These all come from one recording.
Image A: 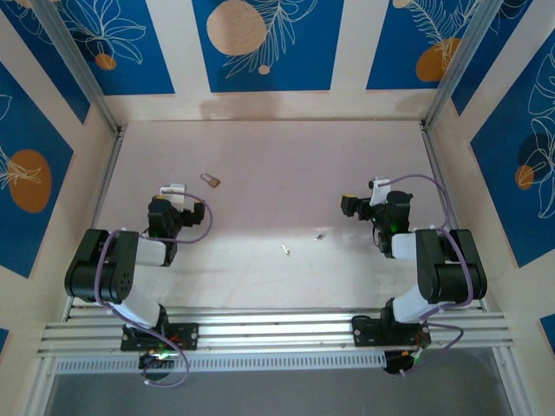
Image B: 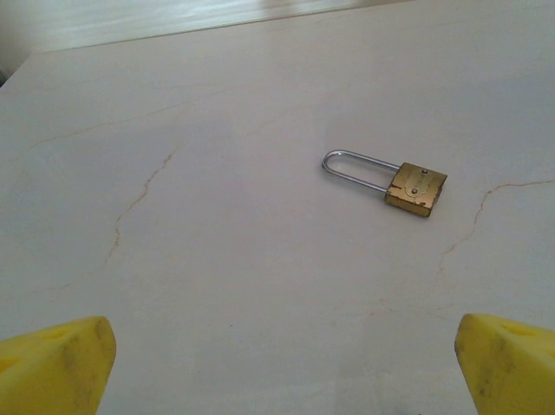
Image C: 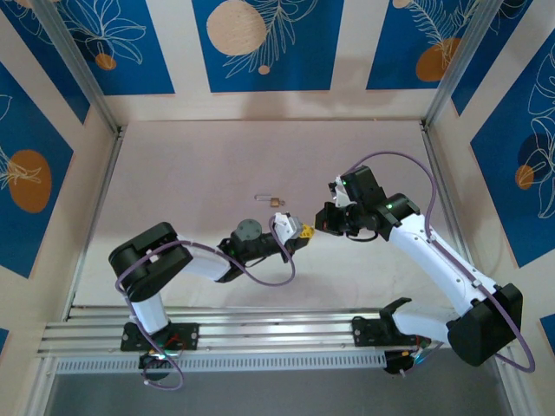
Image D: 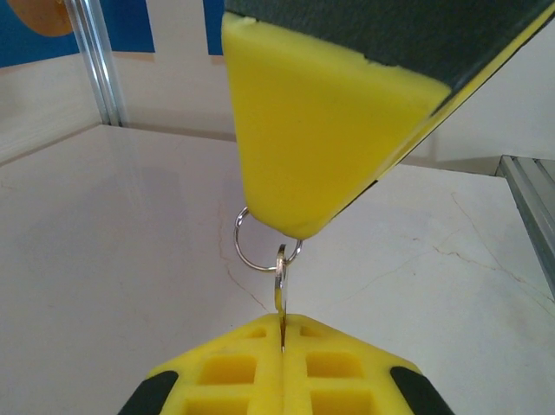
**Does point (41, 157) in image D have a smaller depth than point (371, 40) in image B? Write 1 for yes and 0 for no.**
0

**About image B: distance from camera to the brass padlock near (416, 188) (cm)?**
18.9

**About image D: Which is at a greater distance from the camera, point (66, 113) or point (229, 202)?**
point (66, 113)

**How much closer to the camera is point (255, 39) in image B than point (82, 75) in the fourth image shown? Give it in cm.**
27.7

